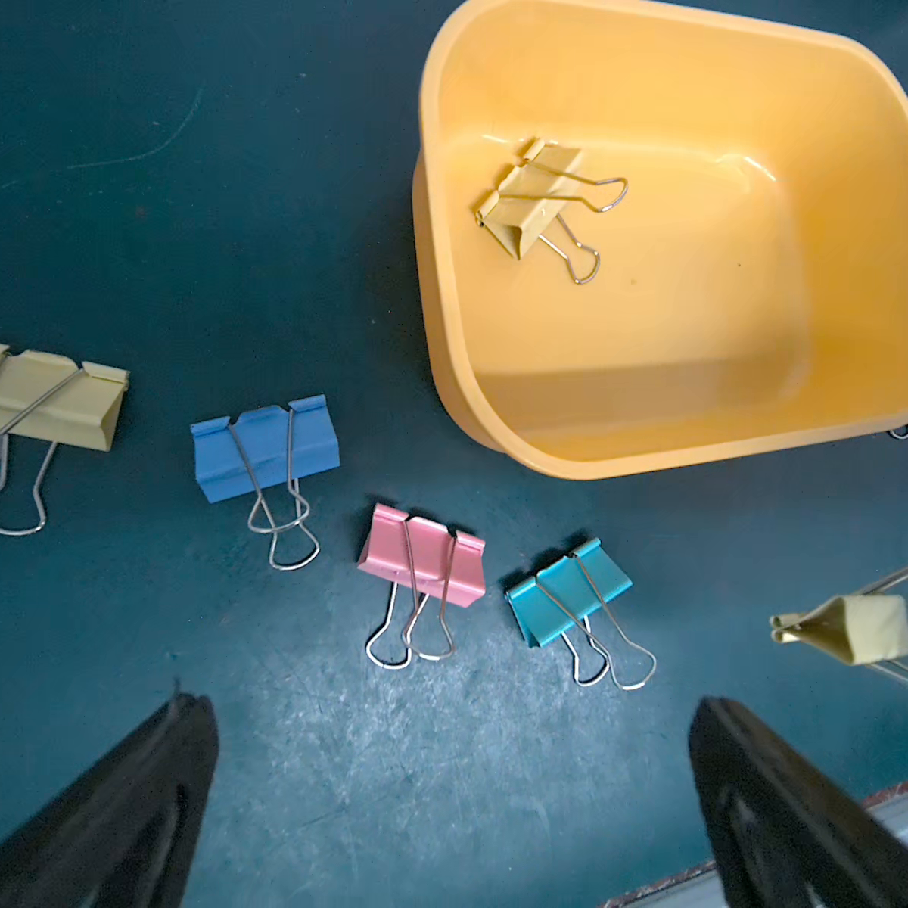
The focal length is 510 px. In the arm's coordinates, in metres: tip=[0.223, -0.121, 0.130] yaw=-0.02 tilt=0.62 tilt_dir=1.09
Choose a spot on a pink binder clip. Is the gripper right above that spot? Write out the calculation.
Pink binder clip: at (428, 559)
Where the gripper would land: (364, 593)
Offset right in the image: about 0.024 m
Offset up in the image: about 0.013 m
Image right, in the arm's axes = (cos(yaw), sin(yaw)) = (cos(-0.02), sin(-0.02)) = (1.000, -0.020)
Image up, in the arm's axes = (-sin(yaw), cos(yaw)) = (0.020, 1.000)
Move = offset right * image right + offset up * image up = 0.024 * (1.000, -0.020) + 0.013 * (0.020, 1.000) = (0.024, 0.013) m
Target = tip + move = (0.223, -0.121) + (0.024, 0.013) = (0.247, -0.108) m
Distance to move = sqrt(0.024^2 + 0.013^2) = 0.027 m
Lined up (within 0.02 m)? 0.027 >= 0.02, so no
